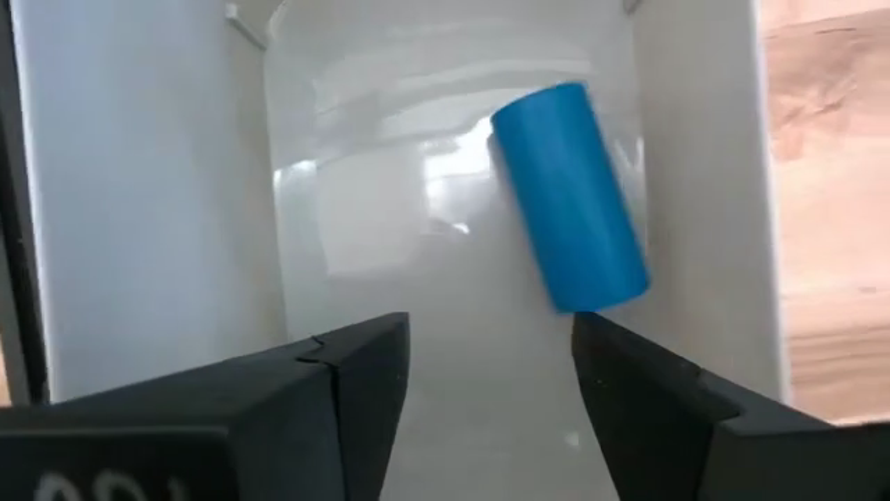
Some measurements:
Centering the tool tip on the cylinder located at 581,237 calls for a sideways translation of 3 cm to the right.
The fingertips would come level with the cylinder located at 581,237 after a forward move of 2 cm.
